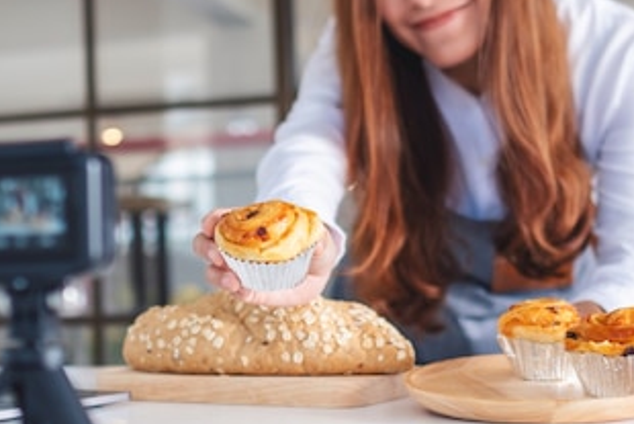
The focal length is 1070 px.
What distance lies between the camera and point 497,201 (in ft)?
5.77

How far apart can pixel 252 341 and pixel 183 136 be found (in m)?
2.10

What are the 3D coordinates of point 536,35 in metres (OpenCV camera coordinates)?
(0.33, -0.27, 1.66)

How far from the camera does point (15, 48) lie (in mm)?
3273

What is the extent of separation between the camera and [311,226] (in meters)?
1.09

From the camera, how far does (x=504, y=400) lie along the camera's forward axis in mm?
886

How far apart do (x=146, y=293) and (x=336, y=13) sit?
5.42 feet

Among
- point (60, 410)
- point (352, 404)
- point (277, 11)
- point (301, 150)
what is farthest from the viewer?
point (277, 11)

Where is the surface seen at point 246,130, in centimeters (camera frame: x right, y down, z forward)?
(-20, -24, 309)

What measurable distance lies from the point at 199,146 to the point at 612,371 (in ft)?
7.73

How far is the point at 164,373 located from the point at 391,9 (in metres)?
0.77

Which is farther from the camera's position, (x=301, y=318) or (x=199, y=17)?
(x=199, y=17)

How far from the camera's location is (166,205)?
125 inches

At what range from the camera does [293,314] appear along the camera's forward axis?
1.12m

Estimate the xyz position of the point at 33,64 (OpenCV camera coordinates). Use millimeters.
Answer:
(-864, -449, 3252)

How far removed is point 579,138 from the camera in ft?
5.61

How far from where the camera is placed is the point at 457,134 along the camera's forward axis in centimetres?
178

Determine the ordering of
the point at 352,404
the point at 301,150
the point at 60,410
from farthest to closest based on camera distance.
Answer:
the point at 301,150 > the point at 352,404 > the point at 60,410

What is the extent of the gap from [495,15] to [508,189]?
10.5 inches

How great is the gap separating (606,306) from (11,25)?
2.43 metres

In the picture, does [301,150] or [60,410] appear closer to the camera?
[60,410]

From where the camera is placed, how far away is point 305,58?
3.04m

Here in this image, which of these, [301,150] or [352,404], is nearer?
[352,404]
